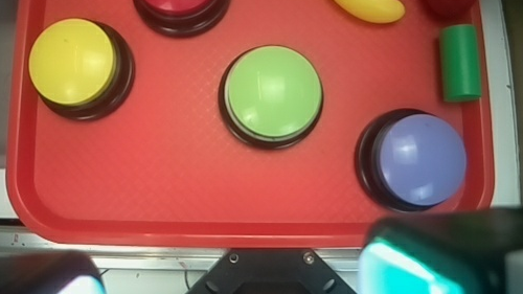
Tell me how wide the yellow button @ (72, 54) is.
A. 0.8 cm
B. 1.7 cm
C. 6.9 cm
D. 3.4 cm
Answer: C
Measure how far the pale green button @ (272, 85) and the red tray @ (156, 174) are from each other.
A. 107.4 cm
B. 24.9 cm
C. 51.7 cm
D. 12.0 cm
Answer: D
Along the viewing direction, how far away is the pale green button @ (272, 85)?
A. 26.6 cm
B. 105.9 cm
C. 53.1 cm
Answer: A
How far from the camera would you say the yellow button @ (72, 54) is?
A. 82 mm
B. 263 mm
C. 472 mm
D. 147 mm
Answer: B
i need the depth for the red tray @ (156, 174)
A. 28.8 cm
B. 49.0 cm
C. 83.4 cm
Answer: A
